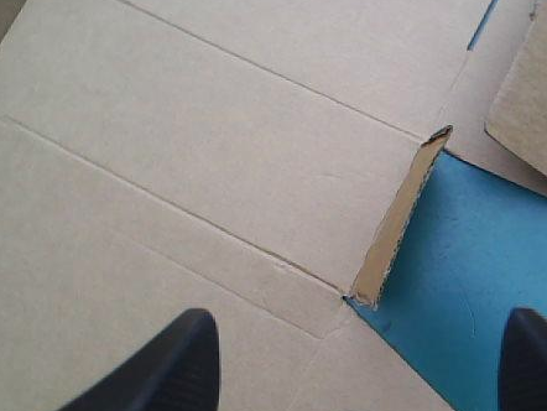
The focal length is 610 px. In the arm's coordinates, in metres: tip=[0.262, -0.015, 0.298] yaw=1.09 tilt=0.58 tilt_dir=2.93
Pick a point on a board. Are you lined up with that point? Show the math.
Board: at (202, 109)
Going straight down, the gripper lands at: (416, 328)
Offset right in the picture ~ -0.130 m
Offset up in the picture ~ 0.128 m
Picture right, in the arm's axes = (cos(yaw), sin(yaw)) = (cos(1.09), sin(1.09)) = (0.462, 0.887)
Picture up, in the arm's axes = (-sin(yaw), cos(yaw)) = (-0.887, 0.462)
Move = offset right * picture right + offset up * picture up = -0.130 * (0.462, 0.887) + 0.128 * (-0.887, 0.462) = (-0.174, -0.056) m
New position = tip + move = (0.262, -0.015) + (-0.174, -0.056) = (0.088, -0.071) m
Length of the move = sqrt((-0.174)**2 + (-0.056)**2) = 0.183 m
Lined up (within 0.02 m)? 0.183 >= 0.02, so no
